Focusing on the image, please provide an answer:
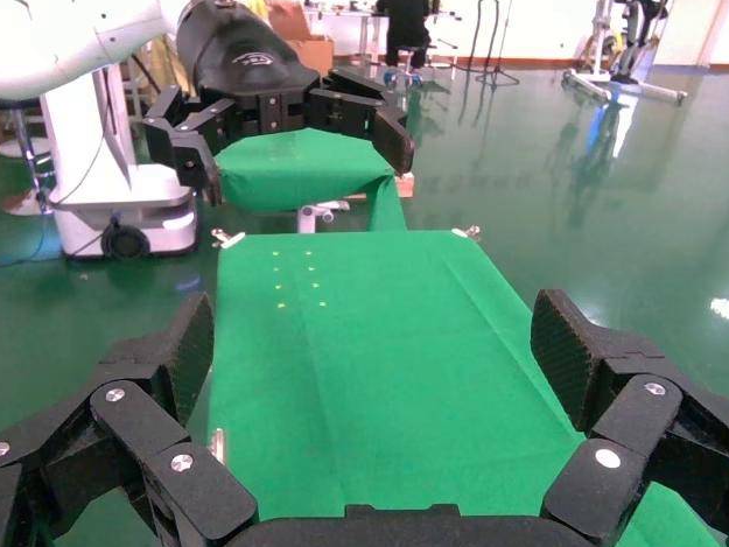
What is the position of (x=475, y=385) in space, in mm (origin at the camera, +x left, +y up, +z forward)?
(-154, -157, 720)

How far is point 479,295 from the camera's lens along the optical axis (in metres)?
0.899

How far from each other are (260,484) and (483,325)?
429 millimetres

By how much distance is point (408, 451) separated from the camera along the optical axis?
627mm

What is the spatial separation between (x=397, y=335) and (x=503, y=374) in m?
0.171

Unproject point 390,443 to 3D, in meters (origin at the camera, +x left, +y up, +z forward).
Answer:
(-0.031, -0.213, 0.637)

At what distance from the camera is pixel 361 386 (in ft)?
2.352

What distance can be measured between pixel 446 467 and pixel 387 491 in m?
0.079

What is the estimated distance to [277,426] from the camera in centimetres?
65.7

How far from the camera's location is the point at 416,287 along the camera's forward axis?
91.7cm

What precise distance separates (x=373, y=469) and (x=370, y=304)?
1.070ft

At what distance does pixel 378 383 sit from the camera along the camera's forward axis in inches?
28.47

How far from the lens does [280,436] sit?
0.643 metres

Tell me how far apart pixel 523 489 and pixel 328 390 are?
0.905ft

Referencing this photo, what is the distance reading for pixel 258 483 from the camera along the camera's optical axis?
585 mm

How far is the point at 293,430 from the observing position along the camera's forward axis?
65.0 centimetres

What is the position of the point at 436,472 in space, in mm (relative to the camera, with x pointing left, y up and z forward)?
(-85, -236, 604)
